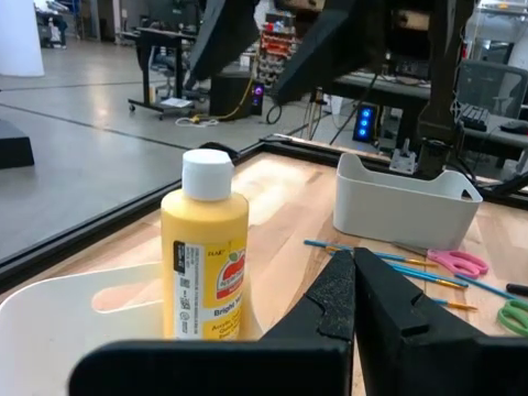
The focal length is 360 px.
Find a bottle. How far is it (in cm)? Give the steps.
Location: (205, 210)
Edges: (162, 244), (244, 244)
Apparent size = 244 - 162 = 82 px
Actual size ≈ 4.4 cm
Distance = focal length * actual size / apparent size = 360 * 4.4 / 82 = 19.3 cm
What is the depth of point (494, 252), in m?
0.512
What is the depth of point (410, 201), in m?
0.465
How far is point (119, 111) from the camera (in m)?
4.363
